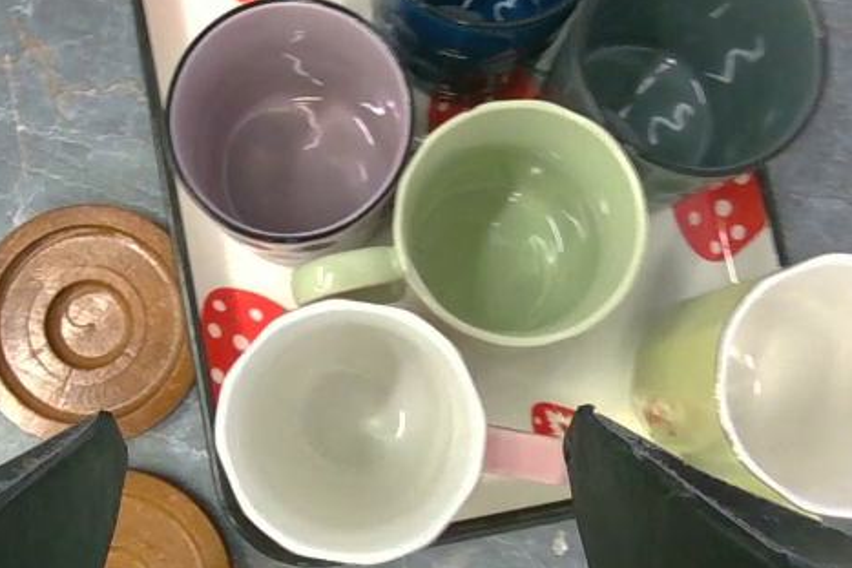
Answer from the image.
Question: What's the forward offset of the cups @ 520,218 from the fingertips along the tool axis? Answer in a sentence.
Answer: The forward distance from the fingertips along the tool axis to the cups @ 520,218 is 7.6 in.

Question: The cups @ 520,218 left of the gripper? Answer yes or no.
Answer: No.

